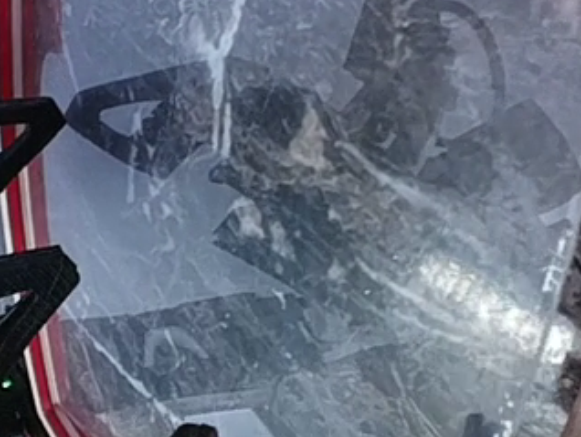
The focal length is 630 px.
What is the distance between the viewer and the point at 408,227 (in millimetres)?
120

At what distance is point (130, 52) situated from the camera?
0.20m

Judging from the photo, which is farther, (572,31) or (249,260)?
(249,260)

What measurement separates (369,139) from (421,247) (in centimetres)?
2.4

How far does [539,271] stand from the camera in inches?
3.87

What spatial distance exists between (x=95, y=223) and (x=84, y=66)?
0.225 feet

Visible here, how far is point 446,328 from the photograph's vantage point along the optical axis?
4.65 inches

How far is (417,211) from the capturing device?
11.7cm

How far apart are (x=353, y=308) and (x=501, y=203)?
4.9 centimetres

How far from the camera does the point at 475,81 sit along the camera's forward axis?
99mm

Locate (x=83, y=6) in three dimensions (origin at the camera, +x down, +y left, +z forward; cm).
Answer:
(-8.2, 8.3, 22.9)

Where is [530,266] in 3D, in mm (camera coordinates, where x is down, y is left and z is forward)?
(9, -40, 100)

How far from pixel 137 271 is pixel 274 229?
98mm

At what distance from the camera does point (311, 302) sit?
15.1cm

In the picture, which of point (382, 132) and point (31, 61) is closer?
point (382, 132)

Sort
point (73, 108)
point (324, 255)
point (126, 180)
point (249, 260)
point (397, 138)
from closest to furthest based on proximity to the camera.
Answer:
point (397, 138)
point (324, 255)
point (249, 260)
point (126, 180)
point (73, 108)

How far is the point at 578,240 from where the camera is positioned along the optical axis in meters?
0.09

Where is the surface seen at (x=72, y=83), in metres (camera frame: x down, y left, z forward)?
(-0.056, 0.095, 0.255)

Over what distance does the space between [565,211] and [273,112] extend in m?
0.08

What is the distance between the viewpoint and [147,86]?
0.642 feet

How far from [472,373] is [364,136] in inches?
2.03

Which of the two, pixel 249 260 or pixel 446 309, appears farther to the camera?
pixel 249 260

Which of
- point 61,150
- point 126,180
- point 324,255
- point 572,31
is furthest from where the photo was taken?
point 61,150
